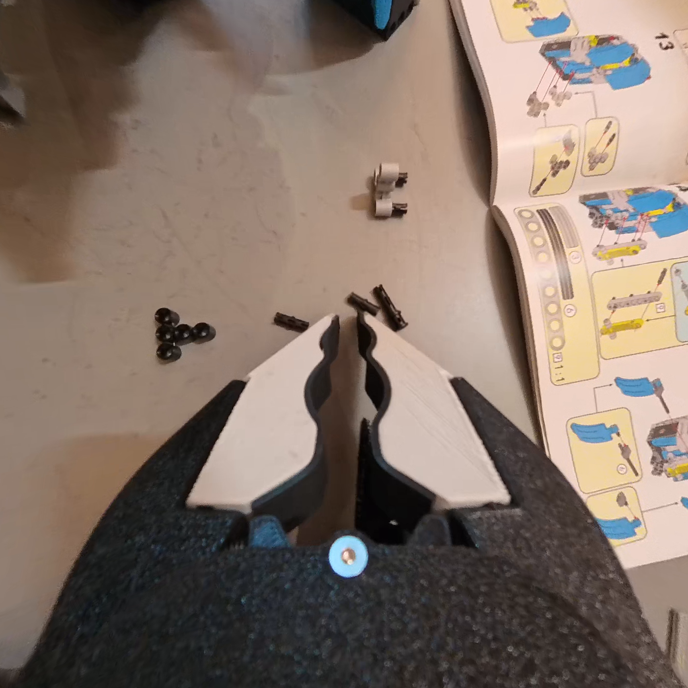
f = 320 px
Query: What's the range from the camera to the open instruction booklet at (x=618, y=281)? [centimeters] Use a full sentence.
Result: The camera is separated from the open instruction booklet at (x=618, y=281) by 15.2 cm.
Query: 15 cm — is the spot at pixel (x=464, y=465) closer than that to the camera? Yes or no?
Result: yes
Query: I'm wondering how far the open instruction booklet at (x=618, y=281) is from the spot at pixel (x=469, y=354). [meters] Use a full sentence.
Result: The distance separating the spot at pixel (x=469, y=354) and the open instruction booklet at (x=618, y=281) is roughly 0.078 m.
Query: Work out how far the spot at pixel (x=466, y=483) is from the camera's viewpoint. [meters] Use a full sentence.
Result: The z-distance from the camera to the spot at pixel (x=466, y=483) is 0.065 m.
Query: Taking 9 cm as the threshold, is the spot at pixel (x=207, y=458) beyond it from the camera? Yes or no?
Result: no
